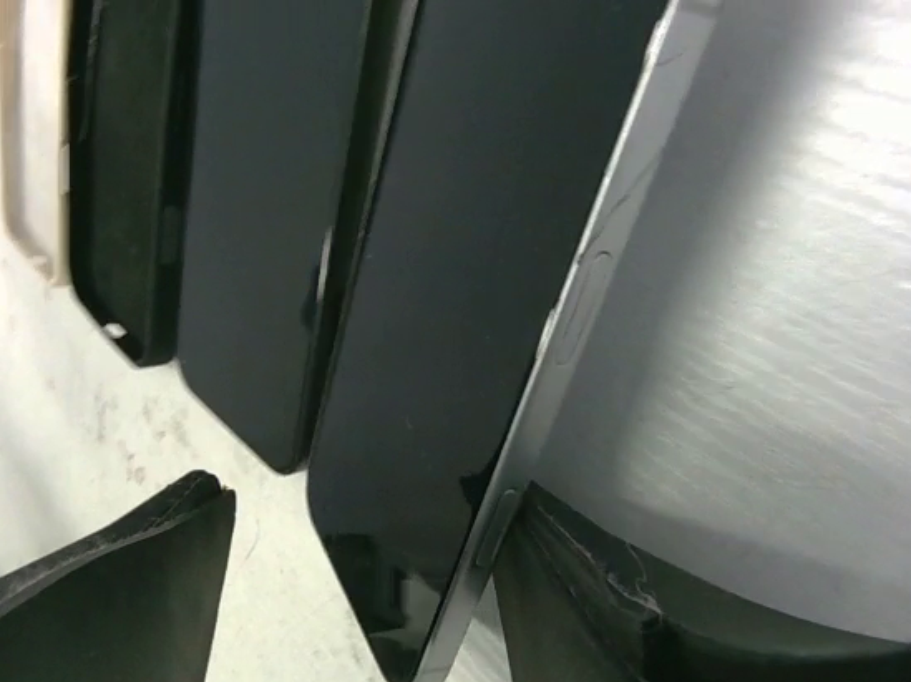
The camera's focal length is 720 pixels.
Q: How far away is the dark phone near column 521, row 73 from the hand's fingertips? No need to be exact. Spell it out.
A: Eight centimetres
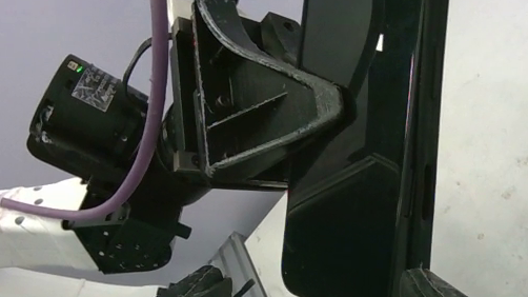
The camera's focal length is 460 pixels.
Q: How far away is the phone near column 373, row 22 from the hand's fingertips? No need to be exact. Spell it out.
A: Ten centimetres
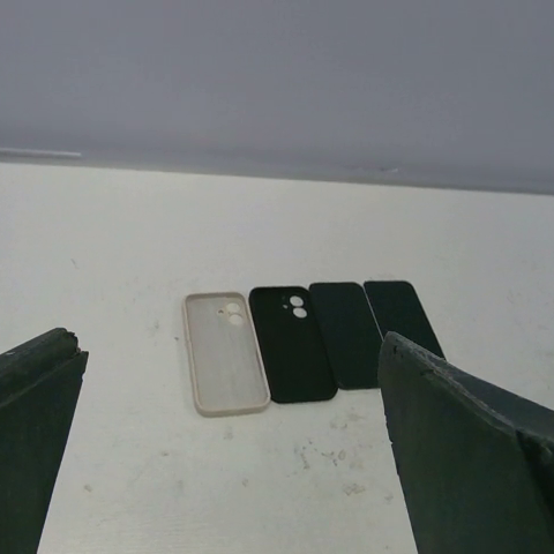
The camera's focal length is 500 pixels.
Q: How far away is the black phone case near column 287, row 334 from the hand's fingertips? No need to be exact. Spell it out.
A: Forty-two centimetres
